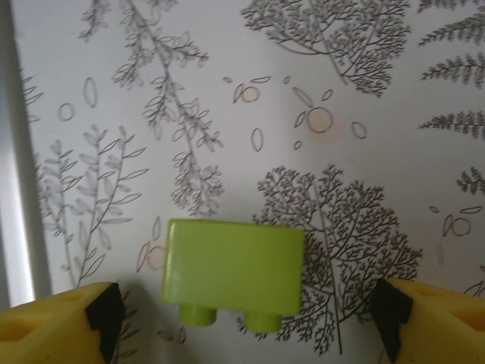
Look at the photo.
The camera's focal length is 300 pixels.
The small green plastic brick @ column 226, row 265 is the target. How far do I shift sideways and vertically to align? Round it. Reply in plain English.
To aim the arm at the small green plastic brick @ column 226, row 265, jog it 1 cm to the left and 3 cm up.
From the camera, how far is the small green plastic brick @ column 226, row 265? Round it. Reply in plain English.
The small green plastic brick @ column 226, row 265 appears at a camera distance of 7 cm.
